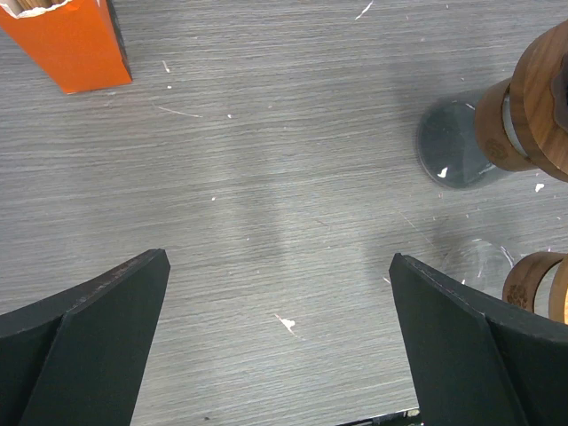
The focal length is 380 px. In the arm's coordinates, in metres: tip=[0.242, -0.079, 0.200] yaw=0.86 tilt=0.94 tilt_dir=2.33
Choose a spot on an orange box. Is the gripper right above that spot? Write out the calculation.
Orange box: at (67, 35)
Spot straight below the gripper: (247, 249)
Error right in the image ≈ -0.113 m
Error up in the image ≈ 0.128 m
Image right, in the arm's axes = (cos(yaw), sin(yaw)) = (cos(0.86), sin(0.86)) = (0.652, 0.758)
Image up, in the arm's axes = (-sin(yaw), cos(yaw)) = (-0.758, 0.652)
Move = error right × image right + error up × image up = -0.113 × (0.652, 0.758) + 0.128 × (-0.758, 0.652) = (-0.171, -0.002) m
New position = tip + move = (0.242, -0.079) + (-0.171, -0.002) = (0.071, -0.081) m
Length of the move = √((-0.171)² + (-0.002)²) = 0.171 m
Lined up (within 0.02 m)? 0.171 ≥ 0.02, so no
